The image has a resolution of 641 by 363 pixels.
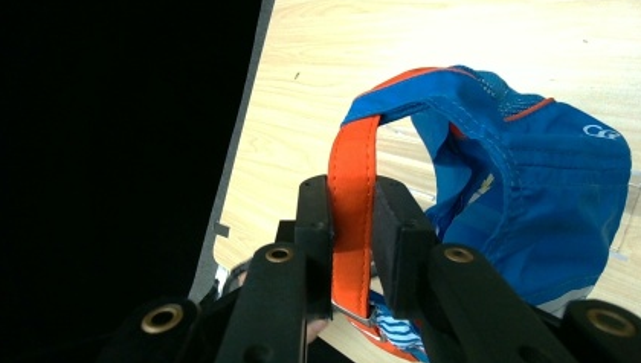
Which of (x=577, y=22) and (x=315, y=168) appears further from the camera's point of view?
(x=315, y=168)

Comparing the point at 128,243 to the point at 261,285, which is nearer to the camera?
the point at 261,285

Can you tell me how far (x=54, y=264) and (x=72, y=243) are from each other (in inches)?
3.29

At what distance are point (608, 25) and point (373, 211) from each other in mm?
366

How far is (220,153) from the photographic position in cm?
138.1

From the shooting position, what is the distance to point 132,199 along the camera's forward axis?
46.61 inches

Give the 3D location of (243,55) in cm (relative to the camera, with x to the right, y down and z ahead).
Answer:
(-30.8, -50.3, 132.1)

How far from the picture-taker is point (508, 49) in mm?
364

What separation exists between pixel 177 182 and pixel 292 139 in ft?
2.945

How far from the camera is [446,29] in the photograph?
1.340 ft

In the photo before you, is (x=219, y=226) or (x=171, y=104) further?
(x=171, y=104)

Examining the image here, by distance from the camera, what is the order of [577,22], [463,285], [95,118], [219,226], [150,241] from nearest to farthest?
[463,285], [577,22], [219,226], [95,118], [150,241]

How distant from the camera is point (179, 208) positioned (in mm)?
1327

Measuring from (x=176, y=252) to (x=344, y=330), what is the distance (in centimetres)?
113.4

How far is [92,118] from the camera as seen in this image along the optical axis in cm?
102.5

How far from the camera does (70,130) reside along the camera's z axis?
99.2 centimetres

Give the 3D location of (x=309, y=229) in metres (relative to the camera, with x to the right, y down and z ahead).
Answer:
(-0.003, 0.011, 0.076)

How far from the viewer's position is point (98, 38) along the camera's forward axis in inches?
38.36

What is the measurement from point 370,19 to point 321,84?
0.384 feet

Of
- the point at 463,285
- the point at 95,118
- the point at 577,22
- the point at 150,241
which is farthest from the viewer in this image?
the point at 150,241

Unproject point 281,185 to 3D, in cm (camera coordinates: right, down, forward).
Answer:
(-6.5, 0.6, 55.4)

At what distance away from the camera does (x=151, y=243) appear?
1.292 metres

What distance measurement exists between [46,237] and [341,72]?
109.5cm
